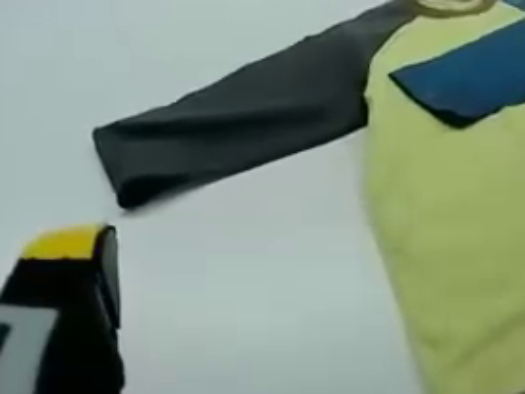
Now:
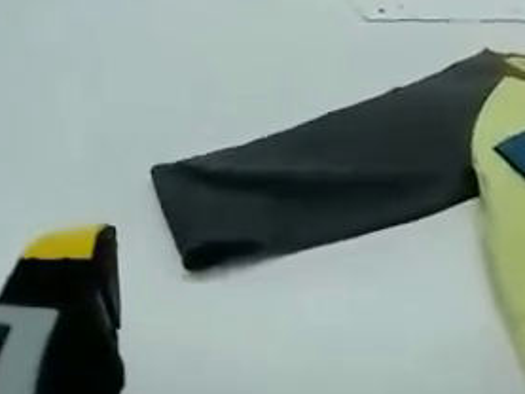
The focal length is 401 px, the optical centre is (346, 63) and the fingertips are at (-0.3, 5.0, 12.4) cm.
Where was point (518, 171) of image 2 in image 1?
[410, 96]
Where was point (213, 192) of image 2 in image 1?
[142, 141]
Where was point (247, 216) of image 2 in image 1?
[169, 157]
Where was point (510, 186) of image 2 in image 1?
[400, 110]
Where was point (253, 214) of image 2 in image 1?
[174, 155]
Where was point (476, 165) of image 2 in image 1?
[367, 93]
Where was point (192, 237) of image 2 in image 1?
[123, 178]
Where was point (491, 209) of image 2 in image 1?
[375, 131]
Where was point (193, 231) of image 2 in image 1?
[124, 174]
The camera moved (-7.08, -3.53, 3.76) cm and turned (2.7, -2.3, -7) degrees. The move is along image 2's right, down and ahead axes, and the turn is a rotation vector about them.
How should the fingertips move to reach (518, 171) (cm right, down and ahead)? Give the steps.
Same point in image 1: (410, 96)
Lens distortion: too large to triangulate
Estimated depth ≈ 30.6 cm
Right of the camera ≈ 14.5 cm
Down from the camera ≈ 9.1 cm
Offset = (right, down, depth) − fingertips = (14.5, 9.1, 30.6) − (-0.3, 5.0, 12.4) = (14.8, 4.1, 18.2) cm
Would the fingertips close on that exact spot? no
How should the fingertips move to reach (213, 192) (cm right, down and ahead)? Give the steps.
Same point in image 1: (142, 141)
Lens distortion: too large to triangulate
Estimated depth ≈ 26.8 cm
Right of the camera ≈ -9.6 cm
Down from the camera ≈ 9.3 cm
Offset = (right, down, depth) − fingertips = (-9.6, 9.3, 26.8) − (-0.3, 5.0, 12.4) = (-9.3, 4.3, 14.4) cm
Would the fingertips close on that exact spot? no
